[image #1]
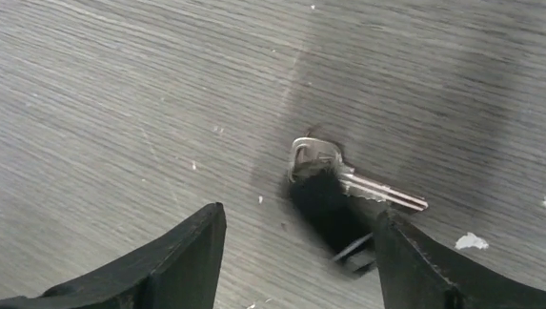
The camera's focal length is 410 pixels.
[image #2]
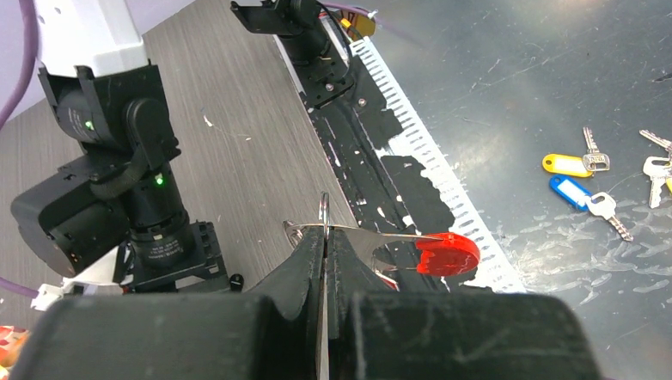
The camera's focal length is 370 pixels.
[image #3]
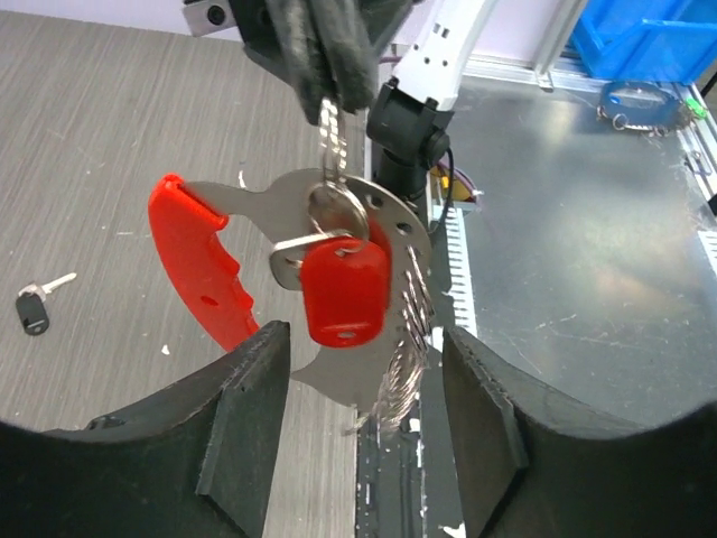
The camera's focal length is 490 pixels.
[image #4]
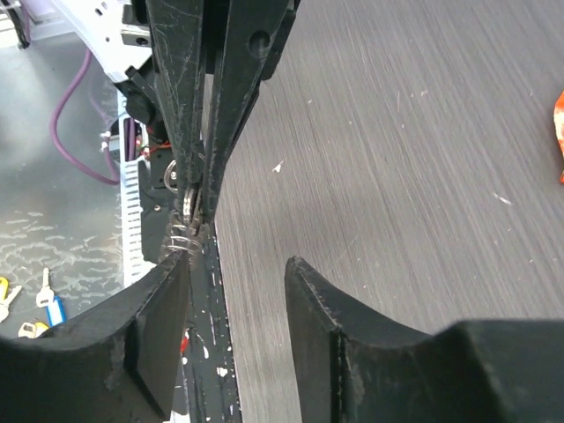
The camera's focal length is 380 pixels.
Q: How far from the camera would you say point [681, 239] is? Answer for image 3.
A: Roughly 64 cm from the viewpoint.
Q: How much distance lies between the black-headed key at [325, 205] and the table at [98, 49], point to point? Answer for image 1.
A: About 12 cm, straight-line.
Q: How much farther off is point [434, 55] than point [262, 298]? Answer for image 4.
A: Point [434, 55] is farther by 14 cm.
